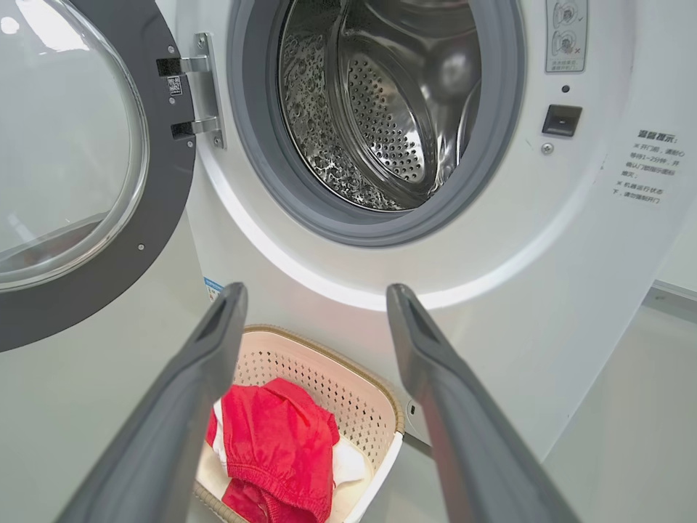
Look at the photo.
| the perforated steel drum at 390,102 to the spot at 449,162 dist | 17.1 cm |
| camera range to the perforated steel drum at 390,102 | 74.1 cm |
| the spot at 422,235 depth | 38.5 cm |
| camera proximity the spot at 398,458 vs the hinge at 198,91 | the hinge at 198,91 |
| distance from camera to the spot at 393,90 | 73.0 cm |
